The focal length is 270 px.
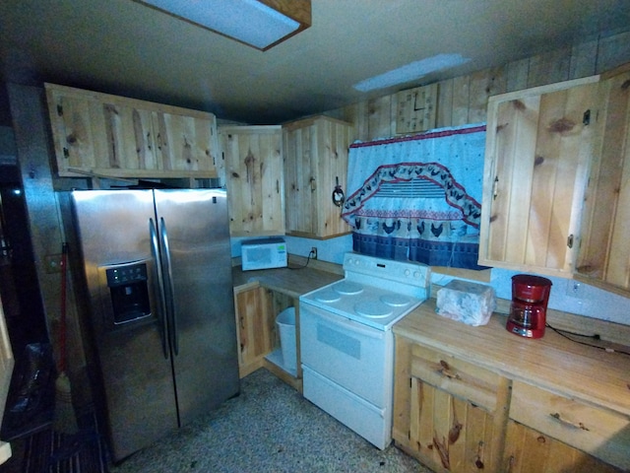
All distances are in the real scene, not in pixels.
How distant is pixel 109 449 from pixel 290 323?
4.58 ft

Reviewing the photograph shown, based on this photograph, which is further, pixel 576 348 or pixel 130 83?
pixel 130 83

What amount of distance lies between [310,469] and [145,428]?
1.07 meters

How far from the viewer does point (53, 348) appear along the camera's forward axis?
1.88m

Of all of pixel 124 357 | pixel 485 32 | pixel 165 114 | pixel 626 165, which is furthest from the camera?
pixel 165 114

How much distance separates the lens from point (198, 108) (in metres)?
2.36

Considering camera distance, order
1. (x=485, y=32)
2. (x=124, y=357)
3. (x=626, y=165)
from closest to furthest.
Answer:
(x=626, y=165) → (x=485, y=32) → (x=124, y=357)

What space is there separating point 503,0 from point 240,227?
7.09 feet

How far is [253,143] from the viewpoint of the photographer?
237 cm

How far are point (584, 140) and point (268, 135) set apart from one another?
2007 millimetres

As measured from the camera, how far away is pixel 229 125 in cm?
256

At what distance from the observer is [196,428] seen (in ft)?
6.44

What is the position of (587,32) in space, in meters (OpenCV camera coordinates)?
(1.24, -0.93, 1.25)

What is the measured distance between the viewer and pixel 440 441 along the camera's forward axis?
153 centimetres

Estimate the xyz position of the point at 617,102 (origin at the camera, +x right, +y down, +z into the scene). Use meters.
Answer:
(1.17, -0.52, 1.06)

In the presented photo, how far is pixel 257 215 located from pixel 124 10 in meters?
1.61

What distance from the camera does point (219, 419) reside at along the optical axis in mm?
2035

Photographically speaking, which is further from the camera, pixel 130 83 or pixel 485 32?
pixel 130 83

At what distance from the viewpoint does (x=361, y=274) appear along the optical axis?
2285 mm

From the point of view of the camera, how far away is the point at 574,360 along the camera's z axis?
126cm

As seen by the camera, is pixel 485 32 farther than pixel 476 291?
No

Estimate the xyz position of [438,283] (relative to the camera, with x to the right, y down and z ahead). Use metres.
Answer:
(0.88, 0.33, 1.96)

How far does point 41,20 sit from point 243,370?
98.6 inches
